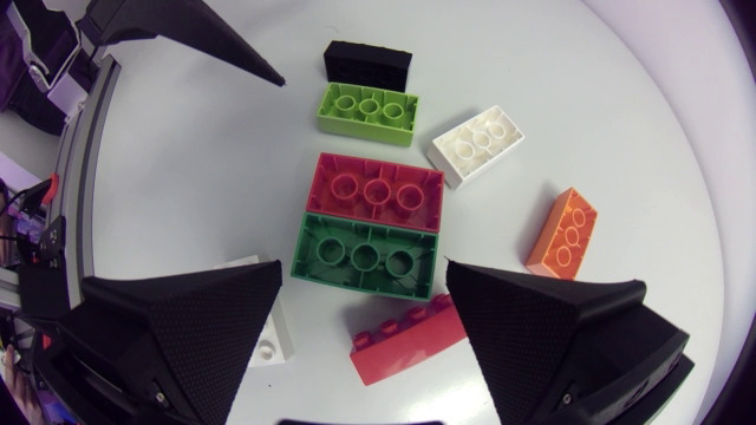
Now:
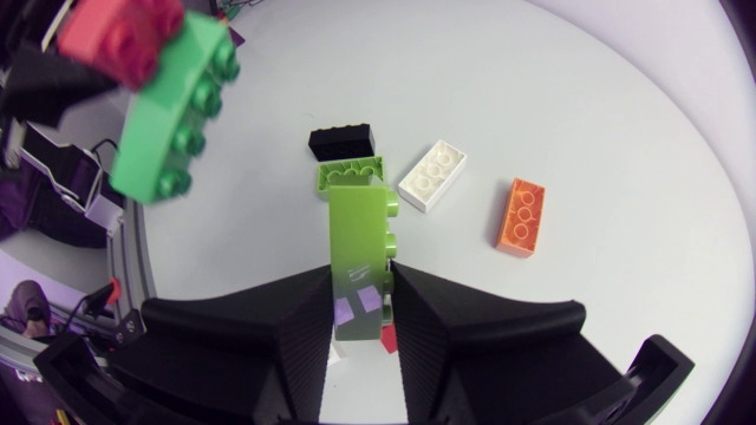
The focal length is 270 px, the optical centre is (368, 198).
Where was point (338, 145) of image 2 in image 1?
[363, 67]
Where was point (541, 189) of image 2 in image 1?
[593, 212]
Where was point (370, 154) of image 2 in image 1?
[401, 91]
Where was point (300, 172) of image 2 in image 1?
[301, 86]
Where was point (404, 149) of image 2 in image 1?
[445, 101]
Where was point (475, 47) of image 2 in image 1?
[544, 31]
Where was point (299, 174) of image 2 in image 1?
[299, 87]
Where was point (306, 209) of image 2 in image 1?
[294, 135]
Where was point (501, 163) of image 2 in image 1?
[553, 163]
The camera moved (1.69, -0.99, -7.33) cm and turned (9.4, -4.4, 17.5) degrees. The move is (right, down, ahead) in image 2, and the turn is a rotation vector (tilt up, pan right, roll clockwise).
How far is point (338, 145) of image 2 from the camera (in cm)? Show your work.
Same point in image 1: (363, 67)
Lens distortion: too large to triangulate
Depth ≈ 26.8 cm
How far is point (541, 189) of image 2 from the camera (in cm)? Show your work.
Same point in image 1: (593, 212)
Lens distortion: too large to triangulate
Depth ≈ 20.3 cm
